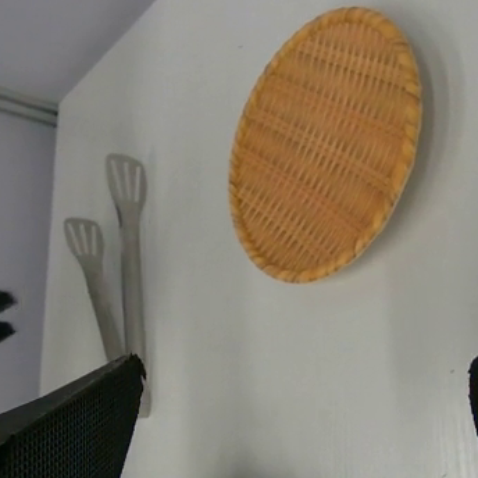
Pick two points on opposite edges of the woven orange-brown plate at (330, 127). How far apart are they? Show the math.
Real span ≈ 17.4 cm
Edges: (265, 270), (385, 17)
Span in the image = sqrt((385 - 265)^2 + (270 - 17)^2) = 280 px
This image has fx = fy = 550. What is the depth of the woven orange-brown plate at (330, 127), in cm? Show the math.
Distance = focal length * real span / span in the image = 550 * 17.4 / 280 = 34.2 cm
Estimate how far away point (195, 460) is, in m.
0.454
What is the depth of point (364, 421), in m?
0.324
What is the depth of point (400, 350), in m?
0.310
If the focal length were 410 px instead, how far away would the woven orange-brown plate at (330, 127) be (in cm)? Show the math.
Distance = focal length * real span / span in the image = 410 * 17.4 / 280 = 25.5 cm
